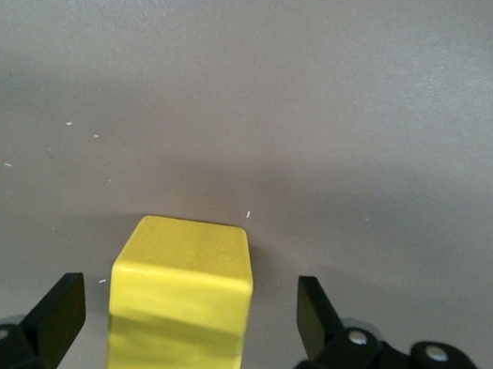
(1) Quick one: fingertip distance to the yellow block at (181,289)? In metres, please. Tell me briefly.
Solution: The gap between the jaw tips and the yellow block at (181,289) is about 0.046 metres.
